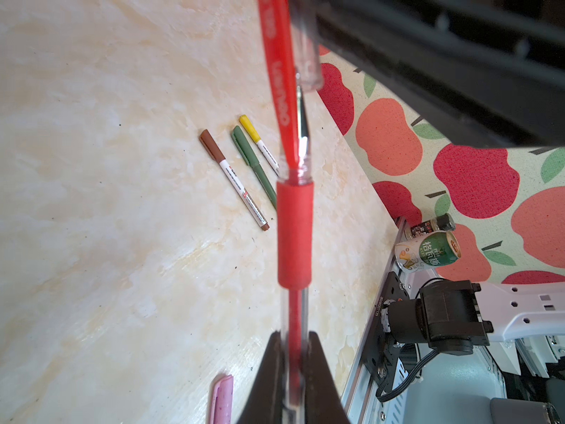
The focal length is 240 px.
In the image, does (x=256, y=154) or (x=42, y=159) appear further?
(x=256, y=154)

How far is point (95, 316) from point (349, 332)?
31.0cm

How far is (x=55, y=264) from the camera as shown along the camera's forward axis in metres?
0.185

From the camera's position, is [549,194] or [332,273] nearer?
[332,273]

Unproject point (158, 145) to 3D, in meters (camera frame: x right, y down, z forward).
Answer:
(-0.136, -0.069, 0.266)

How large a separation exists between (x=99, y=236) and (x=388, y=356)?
409 mm

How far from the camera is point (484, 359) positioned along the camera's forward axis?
656 mm

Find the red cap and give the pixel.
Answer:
[283,95]

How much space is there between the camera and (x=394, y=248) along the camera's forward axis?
53.7cm

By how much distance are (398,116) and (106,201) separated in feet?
1.897

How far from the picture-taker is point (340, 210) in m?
0.455

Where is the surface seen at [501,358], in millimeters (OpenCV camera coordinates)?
(659, 409, 690)

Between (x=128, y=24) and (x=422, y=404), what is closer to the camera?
(x=128, y=24)

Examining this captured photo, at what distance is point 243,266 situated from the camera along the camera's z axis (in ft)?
0.928

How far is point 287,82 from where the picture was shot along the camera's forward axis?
2.22 inches

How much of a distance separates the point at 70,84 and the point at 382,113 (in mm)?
564

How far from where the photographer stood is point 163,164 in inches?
10.34

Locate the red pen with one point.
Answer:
(295,235)

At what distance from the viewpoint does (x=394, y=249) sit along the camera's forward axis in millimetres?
532
